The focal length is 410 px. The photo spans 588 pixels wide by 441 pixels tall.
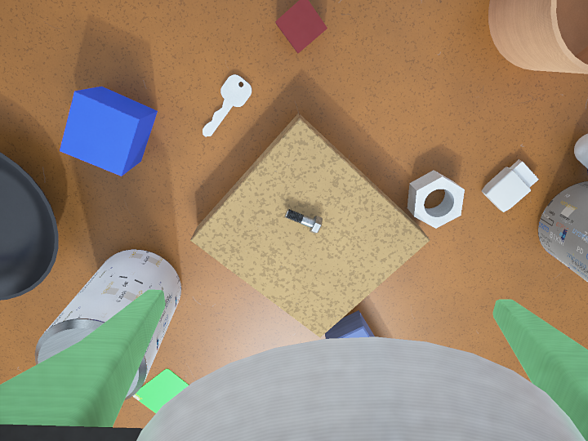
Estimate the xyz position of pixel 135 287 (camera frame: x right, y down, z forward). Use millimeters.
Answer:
(-120, 50, 308)

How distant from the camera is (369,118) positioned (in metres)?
0.32

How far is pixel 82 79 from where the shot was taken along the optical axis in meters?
0.31

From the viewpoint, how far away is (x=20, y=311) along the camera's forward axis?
38.3 centimetres

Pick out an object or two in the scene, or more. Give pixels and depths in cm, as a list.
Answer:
- box (288, 247): 33.0 cm
- bolt (305, 220): 31.1 cm
- can (111, 298): 28.7 cm
- nut (443, 208): 34.2 cm
- cube (107, 129): 27.8 cm
- plug (510, 185): 33.4 cm

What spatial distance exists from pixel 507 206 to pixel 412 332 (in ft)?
0.49

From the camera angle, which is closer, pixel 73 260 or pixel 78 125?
pixel 78 125

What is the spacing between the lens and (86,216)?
13.72 inches

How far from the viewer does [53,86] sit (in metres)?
0.31

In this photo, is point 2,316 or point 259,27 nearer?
point 259,27

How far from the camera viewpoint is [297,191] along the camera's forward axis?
0.31 metres

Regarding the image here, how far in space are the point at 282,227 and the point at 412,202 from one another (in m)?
0.11

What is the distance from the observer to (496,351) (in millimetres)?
414

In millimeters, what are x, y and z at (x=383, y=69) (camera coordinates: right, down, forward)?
(68, -114, 309)

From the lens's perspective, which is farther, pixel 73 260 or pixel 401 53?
pixel 73 260

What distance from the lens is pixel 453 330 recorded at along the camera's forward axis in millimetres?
402

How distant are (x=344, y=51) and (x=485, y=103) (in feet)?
0.39
